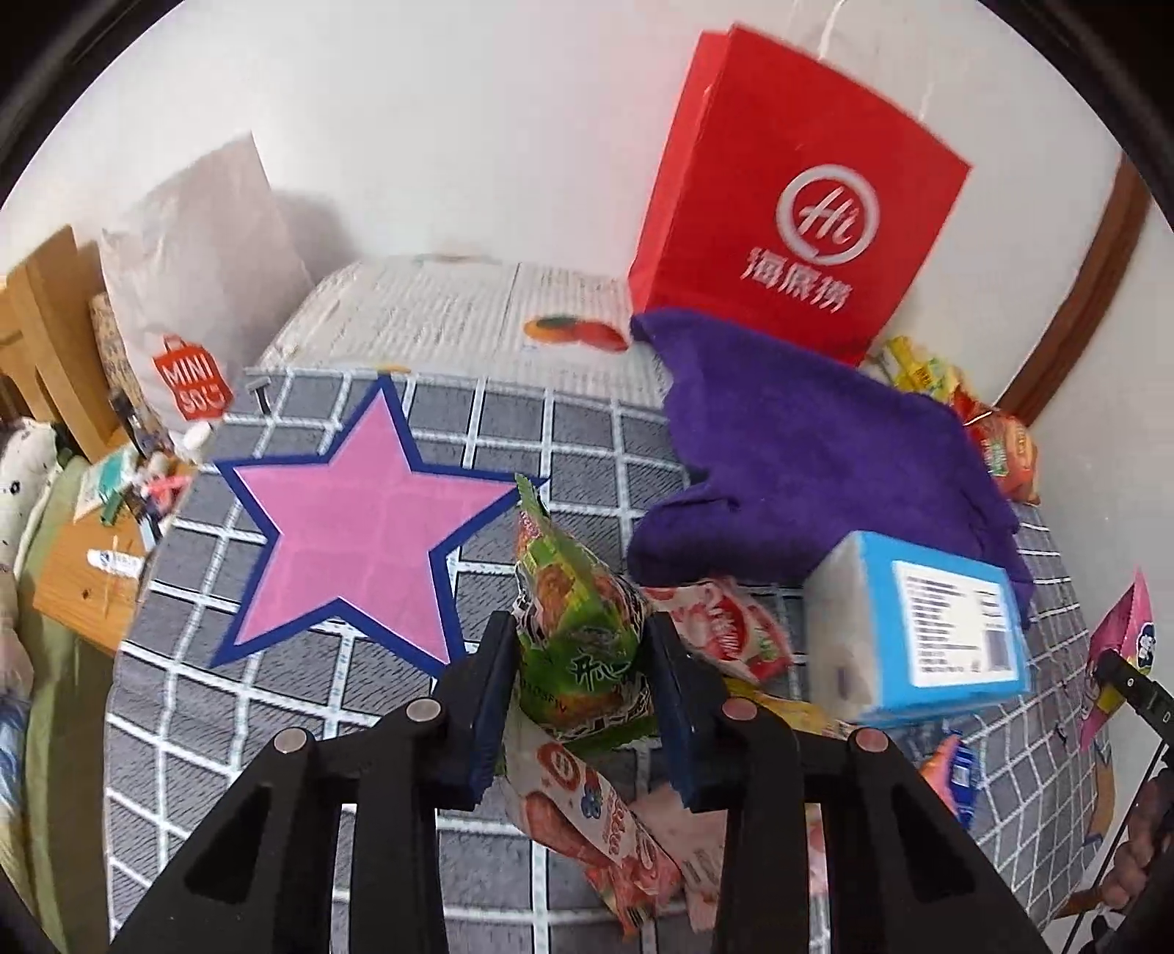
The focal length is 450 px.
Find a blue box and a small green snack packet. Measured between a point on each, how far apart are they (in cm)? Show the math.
Blue box: pixel (915, 634), depth: about 15.8 cm
Small green snack packet: pixel (580, 617), depth: about 9.5 cm
Gap across the image: about 15.6 cm
Depth gap = 15.8 - 9.5 = 6.3 cm
Straight-line distance = sqrt(gap across the image^2 + depth gap^2) = sqrt(15.6^2 + 6.3^2) = 16.8 cm
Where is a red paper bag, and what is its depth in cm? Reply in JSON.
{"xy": [800, 203], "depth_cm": 24.1}
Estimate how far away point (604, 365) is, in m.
0.317
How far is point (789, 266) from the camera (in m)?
0.287
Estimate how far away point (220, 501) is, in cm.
19.1
